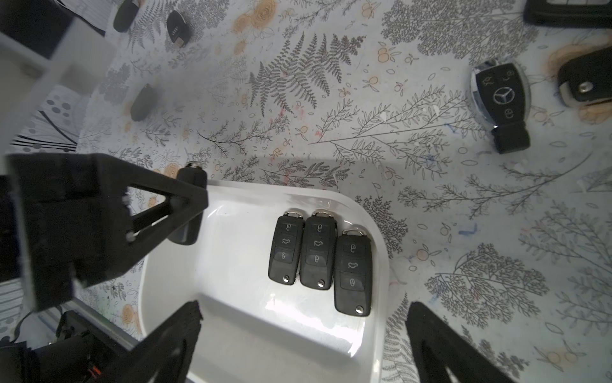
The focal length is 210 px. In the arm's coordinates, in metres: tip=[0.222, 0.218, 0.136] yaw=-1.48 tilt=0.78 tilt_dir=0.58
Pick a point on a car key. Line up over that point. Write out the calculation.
Car key: at (317, 244)
Spot straight below the gripper: (353, 278)
Gap right in the picture ≈ -0.033 m
Gap up in the picture ≈ 0.026 m
Picture right, in the arm's axes = (cos(yaw), sin(yaw)) = (cos(-1.48), sin(-1.48)) = (0.091, -0.996)
Picture up, in the arm's axes = (-sin(yaw), cos(yaw)) = (0.996, 0.091)
Move = gap right × picture right + gap up × picture up = -0.033 × (0.091, -0.996) + 0.026 × (0.996, 0.091) = (0.023, 0.035) m
Target = tip + move = (0.222, 0.218) + (0.023, 0.035) = (0.245, 0.253) m
Length of the move = √(0.023² + 0.035²) = 0.042 m
Lined up already (within 0.02 m)? 0.042 ≥ 0.02, so no
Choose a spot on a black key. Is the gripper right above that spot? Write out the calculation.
Black key: at (290, 225)
Spot straight below the gripper: (353, 278)
Gap right in the picture ≈ -0.062 m
Gap up in the picture ≈ 0.043 m
Picture right, in the arm's axes = (cos(yaw), sin(yaw)) = (cos(-1.48), sin(-1.48)) = (0.091, -0.996)
Picture up, in the arm's axes = (-sin(yaw), cos(yaw)) = (0.996, 0.091)
Move = gap right × picture right + gap up × picture up = -0.062 × (0.091, -0.996) + 0.043 × (0.996, 0.091) = (0.037, 0.066) m
Target = tip + move = (0.222, 0.218) + (0.037, 0.066) = (0.259, 0.284) m
Length of the move = √(0.037² + 0.066²) = 0.076 m
Lined up (within 0.02 m)? 0.076 ≥ 0.02, so no
